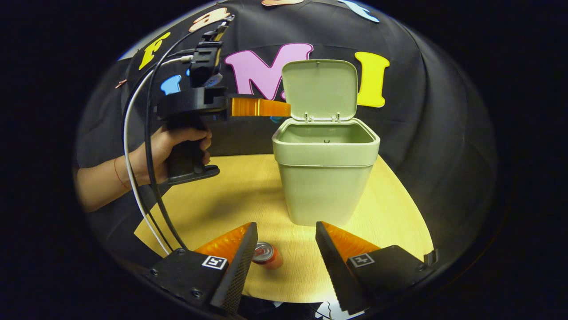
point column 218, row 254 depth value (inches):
3.0
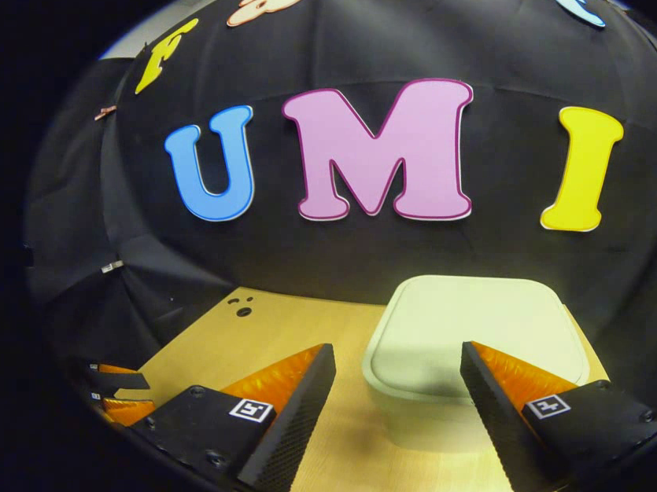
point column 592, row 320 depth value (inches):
15.9
